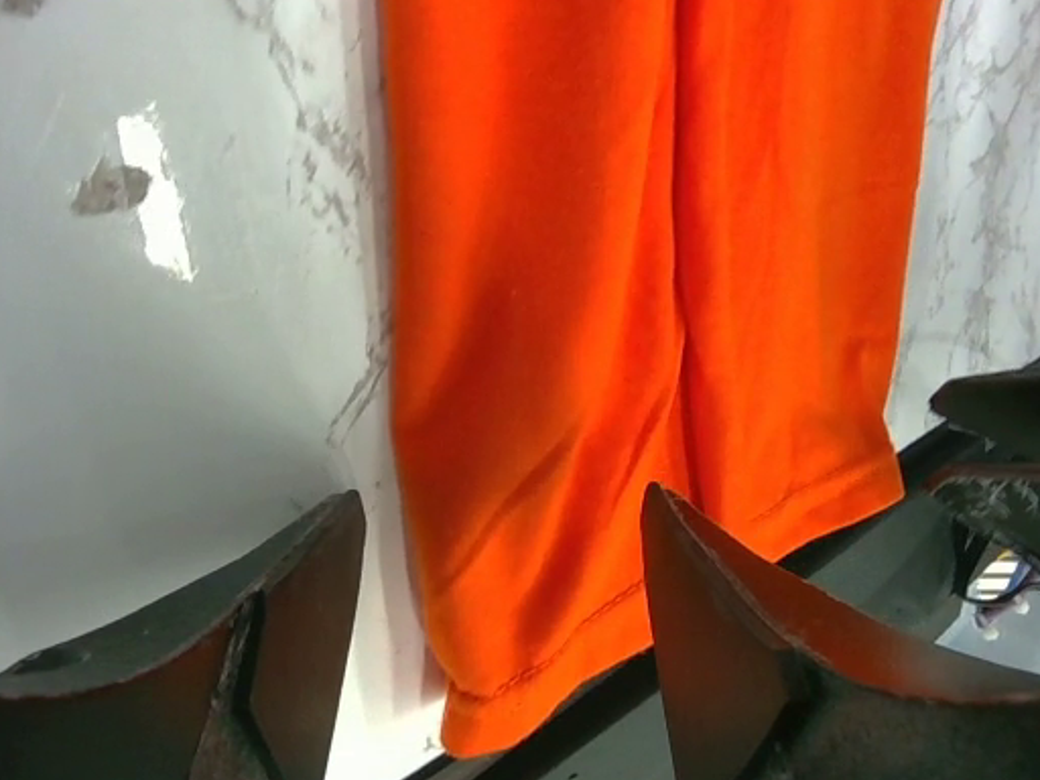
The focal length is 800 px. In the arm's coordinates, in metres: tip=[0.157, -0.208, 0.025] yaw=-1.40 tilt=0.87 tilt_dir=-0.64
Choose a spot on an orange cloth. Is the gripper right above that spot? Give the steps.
Orange cloth: pixel (730, 275)
Spot straight below the gripper: (470, 497)
Offset right in the picture ≈ 0.087 m
Offset up in the picture ≈ 0.034 m
Picture right, in the arm's axes = (cos(yaw), sin(yaw)) = (cos(-1.40), sin(-1.40)) = (0.170, -0.985)
Picture up, in the arm's axes = (-sin(yaw), cos(yaw)) = (0.985, 0.170)
Move = offset right × picture right + offset up × picture up = 0.087 × (0.170, -0.985) + 0.034 × (0.985, 0.170) = (0.048, -0.080) m
Goal = tip + move = (0.157, -0.208) + (0.048, -0.080) = (0.205, -0.288) m
Length of the move = √(0.048² + (-0.080)²) = 0.093 m
Lined up (within 0.02 m)? 0.093 ≥ 0.02, so no
